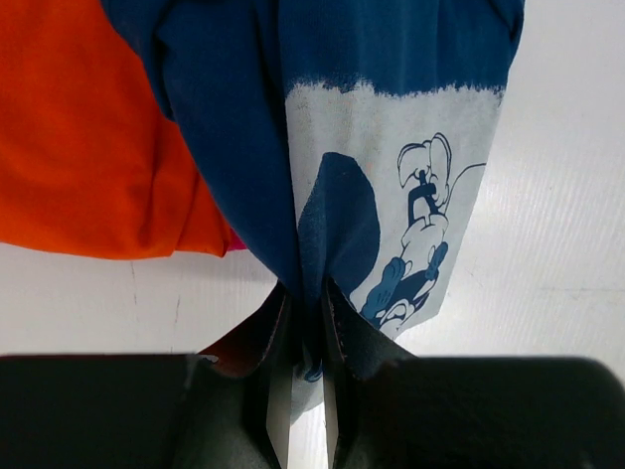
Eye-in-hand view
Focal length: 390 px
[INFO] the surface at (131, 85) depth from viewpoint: 19.1 centimeters
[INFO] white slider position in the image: not in this picture
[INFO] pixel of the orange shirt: (72, 124)
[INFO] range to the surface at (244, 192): 12.6 centimeters
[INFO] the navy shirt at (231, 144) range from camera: 12.6 centimeters
